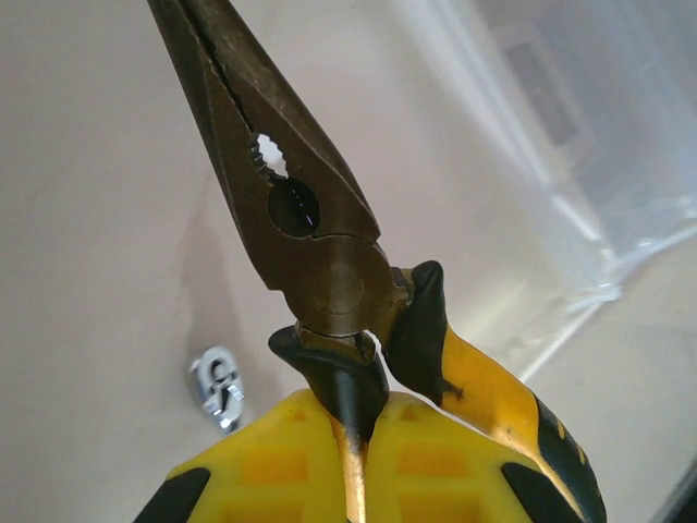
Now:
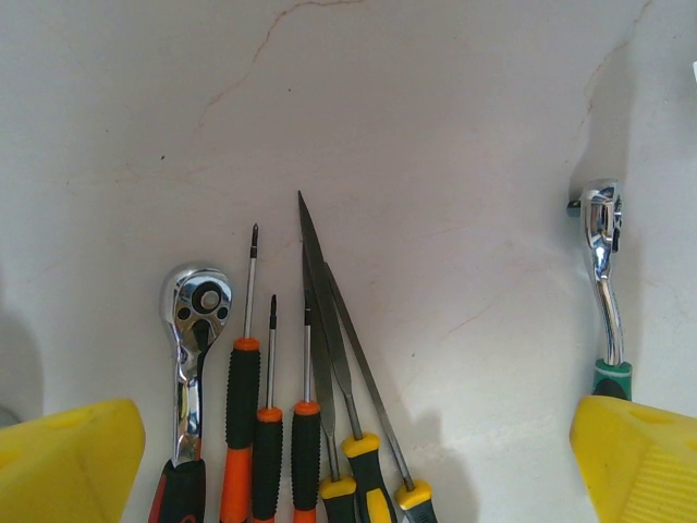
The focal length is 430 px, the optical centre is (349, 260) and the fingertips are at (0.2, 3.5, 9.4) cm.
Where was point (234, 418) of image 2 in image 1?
out of view
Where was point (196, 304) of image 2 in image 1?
out of view
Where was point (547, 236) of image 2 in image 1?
[180, 404]
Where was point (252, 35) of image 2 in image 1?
out of view
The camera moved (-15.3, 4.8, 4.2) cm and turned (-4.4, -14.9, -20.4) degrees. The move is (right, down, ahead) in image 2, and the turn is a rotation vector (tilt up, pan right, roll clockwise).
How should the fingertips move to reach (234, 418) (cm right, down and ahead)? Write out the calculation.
Match in image 1: out of view, so can't triangulate
Estimated depth: about 18.1 cm
Right of the camera = (x - centre x) * depth / focal length = (234 - 349) * 18.1 / 430 = -4.8 cm
Down from the camera = (y - centre y) * depth / focal length = (418 - 260) * 18.1 / 430 = 6.7 cm
From the fingertips = (right, down, depth) - fingertips = (-4.8, 6.7, 18.1) - (0.2, 3.5, 9.4) = (-5.0, 3.2, 8.7) cm
Between the fingers? no
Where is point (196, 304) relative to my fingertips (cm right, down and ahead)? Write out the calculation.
Match in image 1: out of view, so can't triangulate
Estimated depth: about 16.9 cm
Right of the camera = (x - centre x) * depth / focal length = (196 - 349) * 16.9 / 430 = -6.0 cm
Down from the camera = (y - centre y) * depth / focal length = (304 - 260) * 16.9 / 430 = 1.7 cm
From the fingertips = (right, down, depth) - fingertips = (-6.0, 1.7, 16.9) - (0.2, 3.5, 9.4) = (-6.2, -1.8, 7.5) cm
Between the fingers? no
